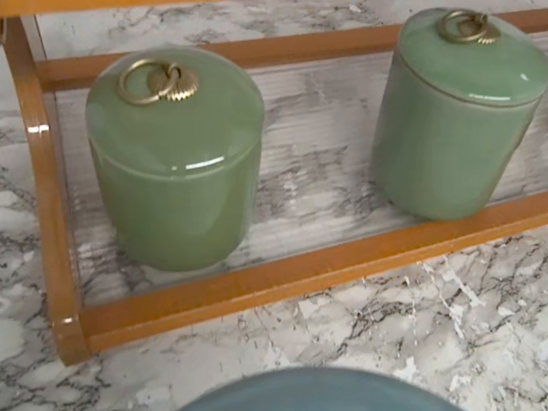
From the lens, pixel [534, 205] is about 32 cm away.
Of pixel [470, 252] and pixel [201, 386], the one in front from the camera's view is pixel [201, 386].
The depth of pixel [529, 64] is 25 cm.
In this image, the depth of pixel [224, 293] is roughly 26 cm.
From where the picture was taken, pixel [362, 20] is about 44 cm away.
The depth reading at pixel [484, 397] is 27 cm.
